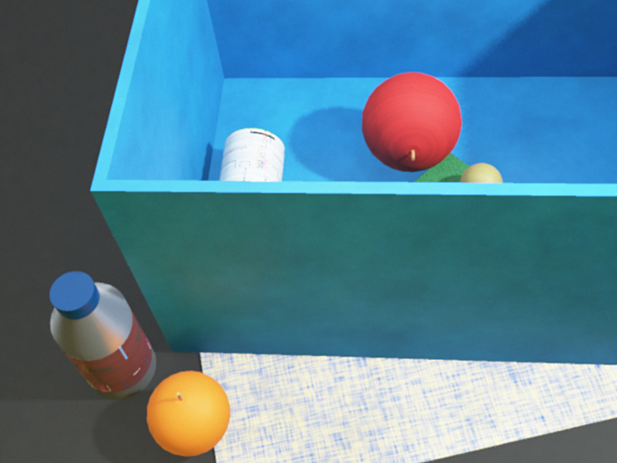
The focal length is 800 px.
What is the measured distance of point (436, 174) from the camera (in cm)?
67.5

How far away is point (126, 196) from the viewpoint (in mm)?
459

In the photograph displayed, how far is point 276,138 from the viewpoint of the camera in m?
0.694

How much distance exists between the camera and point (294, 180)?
72.1 centimetres

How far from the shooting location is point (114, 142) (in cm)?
47.4

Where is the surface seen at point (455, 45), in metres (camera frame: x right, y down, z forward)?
(0.135, -0.170, 0.740)

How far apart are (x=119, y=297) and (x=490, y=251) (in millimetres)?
258

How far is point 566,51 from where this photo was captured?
2.421 ft

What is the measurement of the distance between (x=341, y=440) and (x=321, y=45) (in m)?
0.363

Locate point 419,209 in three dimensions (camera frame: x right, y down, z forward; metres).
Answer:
(0.062, -0.012, 0.451)

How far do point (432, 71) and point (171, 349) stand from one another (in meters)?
0.360

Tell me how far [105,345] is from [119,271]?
144 millimetres

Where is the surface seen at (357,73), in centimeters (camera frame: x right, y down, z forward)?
(4.7, -15.2, 77.8)

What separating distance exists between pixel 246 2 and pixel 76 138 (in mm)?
212

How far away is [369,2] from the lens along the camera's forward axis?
2.306 ft

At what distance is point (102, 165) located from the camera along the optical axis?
1.527 ft

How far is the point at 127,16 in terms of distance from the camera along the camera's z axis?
0.861 meters
